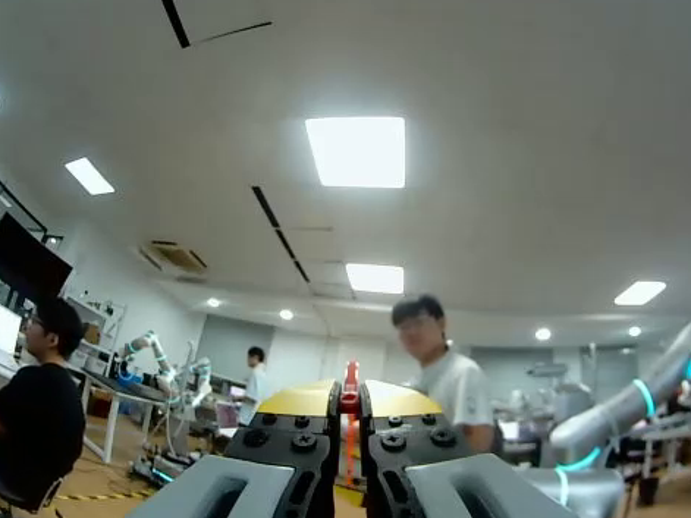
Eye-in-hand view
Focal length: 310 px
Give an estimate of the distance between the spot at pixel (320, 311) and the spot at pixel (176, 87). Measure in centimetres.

It's about 350 centimetres.

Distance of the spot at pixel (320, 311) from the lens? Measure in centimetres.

443 centimetres.

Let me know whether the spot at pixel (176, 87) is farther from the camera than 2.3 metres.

no

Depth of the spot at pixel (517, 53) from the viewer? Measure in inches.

It's about 43 inches away.

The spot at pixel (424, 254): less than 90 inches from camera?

no

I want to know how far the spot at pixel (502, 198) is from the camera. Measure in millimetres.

Depth: 2029 millimetres.

